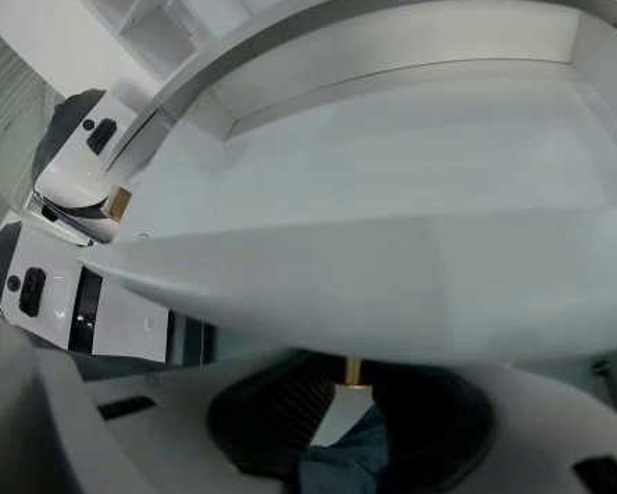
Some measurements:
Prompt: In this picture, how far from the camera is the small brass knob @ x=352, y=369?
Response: about 97 mm

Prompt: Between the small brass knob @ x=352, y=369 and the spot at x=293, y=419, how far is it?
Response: about 39 mm

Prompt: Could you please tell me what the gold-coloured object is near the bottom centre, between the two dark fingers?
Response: It looks like a small brass knob.

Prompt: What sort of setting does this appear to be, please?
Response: Indoors, at white furniture

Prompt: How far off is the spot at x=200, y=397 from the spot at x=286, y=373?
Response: about 31 mm

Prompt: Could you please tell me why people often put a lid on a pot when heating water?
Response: A lid keeps heat in, so the water boils sooner and less energy is used.

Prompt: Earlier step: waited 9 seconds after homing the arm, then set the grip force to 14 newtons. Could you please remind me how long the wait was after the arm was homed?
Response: The wait after homing the arm was 9 seconds.

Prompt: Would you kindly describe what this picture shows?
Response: A gripper with two dark fingers is at a brass-coloured knob on the front of what looks like an open, empty white drawer, with white and black equipment off to the left.

